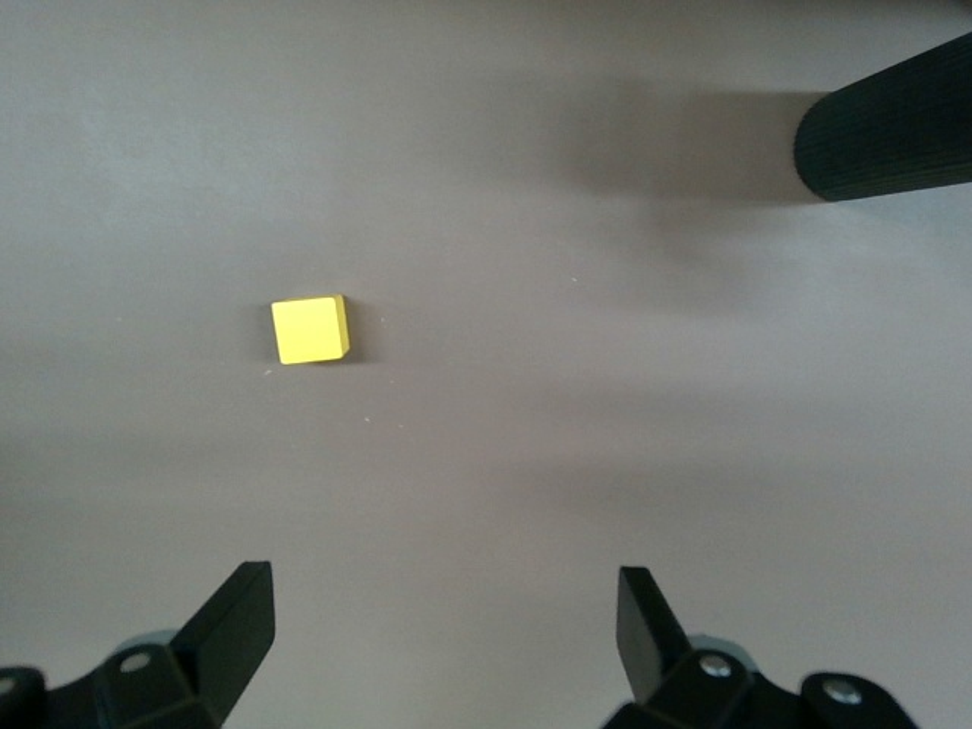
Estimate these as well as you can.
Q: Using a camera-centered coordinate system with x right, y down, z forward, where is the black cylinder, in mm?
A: (271, -158, 392)
